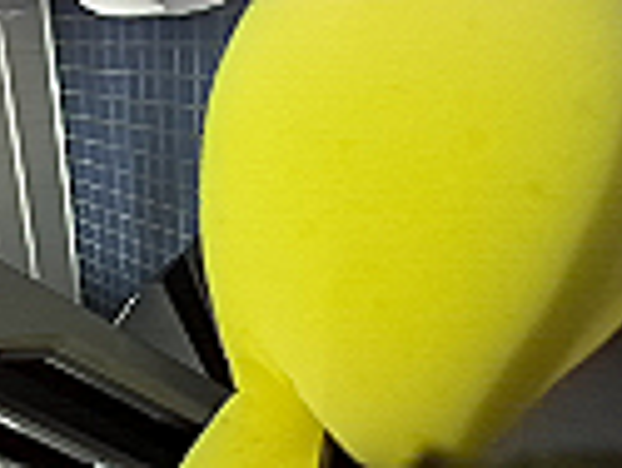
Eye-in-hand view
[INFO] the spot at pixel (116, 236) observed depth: 37.9 in
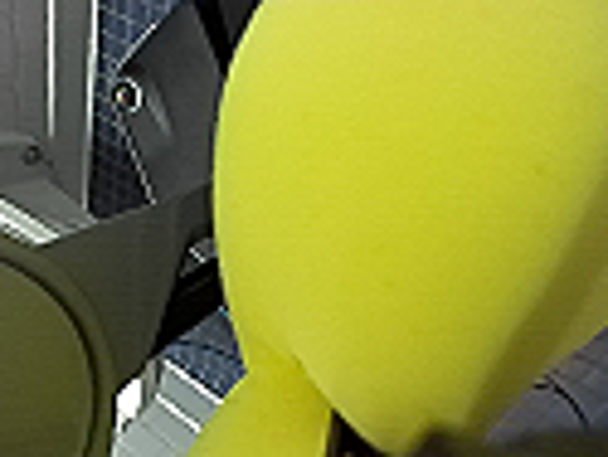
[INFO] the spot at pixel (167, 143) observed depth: 25.5 in
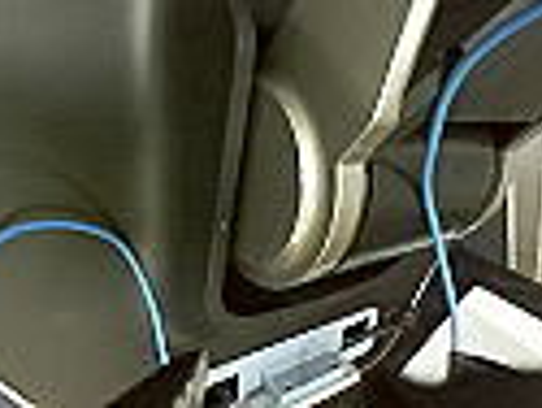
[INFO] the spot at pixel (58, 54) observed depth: 6.8 in
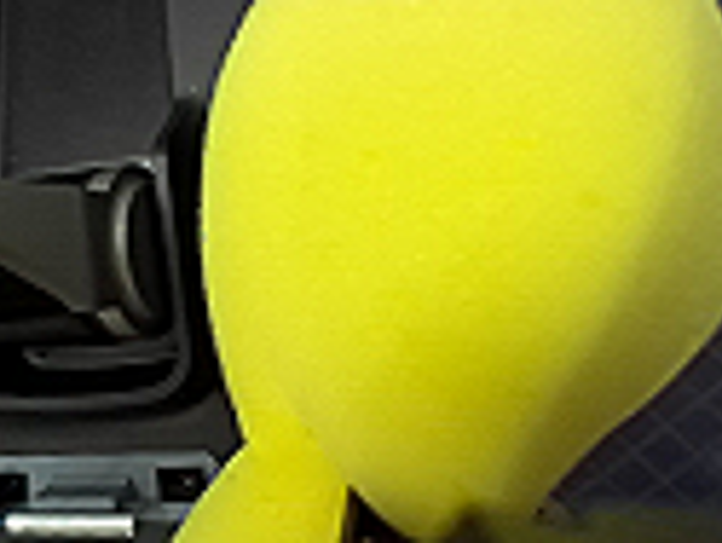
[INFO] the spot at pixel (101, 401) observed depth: 14.3 in
